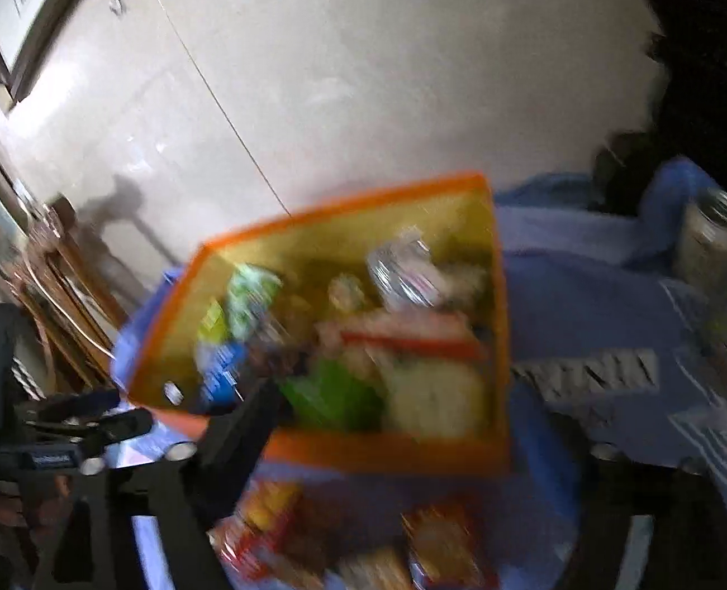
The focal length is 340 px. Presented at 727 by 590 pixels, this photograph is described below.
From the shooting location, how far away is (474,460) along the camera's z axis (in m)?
0.164

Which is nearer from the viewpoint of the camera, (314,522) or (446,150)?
(314,522)

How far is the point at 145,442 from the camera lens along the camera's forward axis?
1.267 feet

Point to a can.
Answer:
(712, 240)

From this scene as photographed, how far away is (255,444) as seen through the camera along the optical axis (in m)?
0.090

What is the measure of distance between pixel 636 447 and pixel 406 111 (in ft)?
1.223

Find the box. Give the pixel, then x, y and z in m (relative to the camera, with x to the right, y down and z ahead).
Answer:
(394, 452), at (0.015, 0.082, 0.165)

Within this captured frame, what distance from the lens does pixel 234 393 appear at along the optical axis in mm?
254

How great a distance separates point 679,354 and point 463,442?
0.222 meters

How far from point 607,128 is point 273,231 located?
388 millimetres

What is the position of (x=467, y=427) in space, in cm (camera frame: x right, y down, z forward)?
(6.0, 7.8, 18.4)

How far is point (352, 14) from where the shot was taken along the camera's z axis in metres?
0.248

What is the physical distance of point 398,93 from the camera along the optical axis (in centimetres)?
30.9

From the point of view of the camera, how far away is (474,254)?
12.97 inches

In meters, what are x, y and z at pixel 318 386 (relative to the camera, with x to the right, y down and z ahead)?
(-0.028, 0.057, 0.207)

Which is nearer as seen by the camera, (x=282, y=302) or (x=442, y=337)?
(x=442, y=337)

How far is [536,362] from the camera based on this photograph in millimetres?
257

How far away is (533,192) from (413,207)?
162 mm

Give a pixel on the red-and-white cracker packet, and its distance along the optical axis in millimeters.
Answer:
(405,337), 204 millimeters
